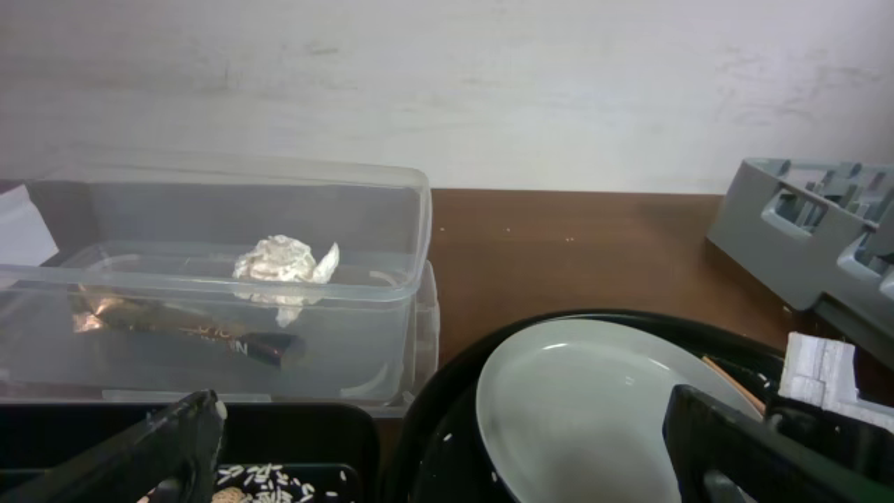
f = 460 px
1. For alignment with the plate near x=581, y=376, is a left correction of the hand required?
no
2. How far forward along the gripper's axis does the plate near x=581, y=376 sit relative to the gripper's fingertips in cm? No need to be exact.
19
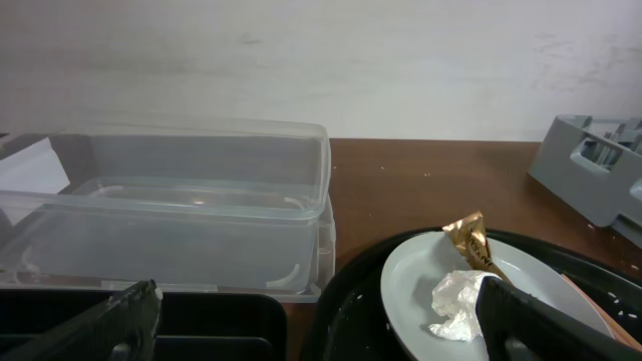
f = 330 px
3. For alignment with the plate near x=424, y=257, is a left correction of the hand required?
no
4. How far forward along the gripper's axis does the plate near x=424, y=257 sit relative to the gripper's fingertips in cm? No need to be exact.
20
